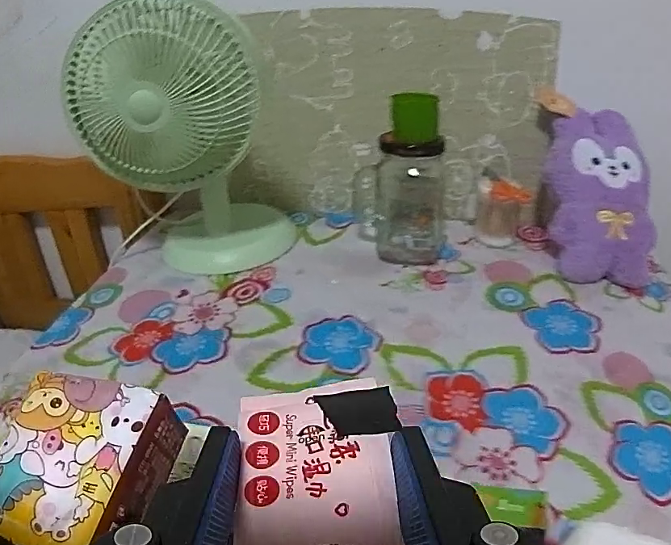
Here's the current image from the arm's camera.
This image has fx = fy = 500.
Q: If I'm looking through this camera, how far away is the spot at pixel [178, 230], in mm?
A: 628 millimetres
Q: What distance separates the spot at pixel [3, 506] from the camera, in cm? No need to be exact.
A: 10 centimetres
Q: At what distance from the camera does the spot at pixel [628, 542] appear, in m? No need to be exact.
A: 0.22 metres
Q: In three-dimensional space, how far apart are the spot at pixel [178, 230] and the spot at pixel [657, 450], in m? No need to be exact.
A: 0.59 metres
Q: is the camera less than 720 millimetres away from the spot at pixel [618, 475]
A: yep
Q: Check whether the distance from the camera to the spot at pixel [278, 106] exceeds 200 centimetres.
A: nope
